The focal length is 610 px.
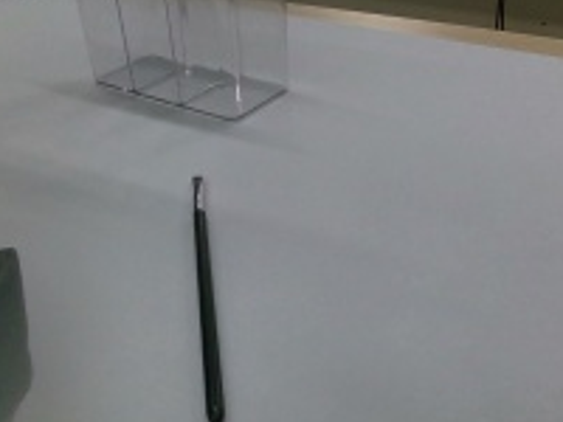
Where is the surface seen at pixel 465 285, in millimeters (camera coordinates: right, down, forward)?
(69, 28, 231)

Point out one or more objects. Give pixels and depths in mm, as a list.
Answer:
- thin black liner brush (206, 308): 222 mm

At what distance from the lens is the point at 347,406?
188mm

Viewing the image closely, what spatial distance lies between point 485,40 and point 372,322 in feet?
1.21

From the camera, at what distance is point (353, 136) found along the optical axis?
33.6cm

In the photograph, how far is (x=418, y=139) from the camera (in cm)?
33.0

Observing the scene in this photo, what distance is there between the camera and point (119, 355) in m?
0.21

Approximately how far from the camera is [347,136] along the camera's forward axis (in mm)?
336

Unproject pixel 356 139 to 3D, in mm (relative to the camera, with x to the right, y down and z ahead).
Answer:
(40, -38, 334)

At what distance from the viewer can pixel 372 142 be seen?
0.33m

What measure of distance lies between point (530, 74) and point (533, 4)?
3.819 ft

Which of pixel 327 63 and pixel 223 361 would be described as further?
pixel 327 63

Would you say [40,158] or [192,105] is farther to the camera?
[192,105]

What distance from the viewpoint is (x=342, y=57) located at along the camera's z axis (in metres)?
0.43

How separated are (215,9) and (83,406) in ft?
0.70

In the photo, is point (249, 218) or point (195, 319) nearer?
point (195, 319)

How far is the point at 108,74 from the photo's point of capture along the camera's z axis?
40.1 cm

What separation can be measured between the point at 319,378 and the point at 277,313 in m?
0.03
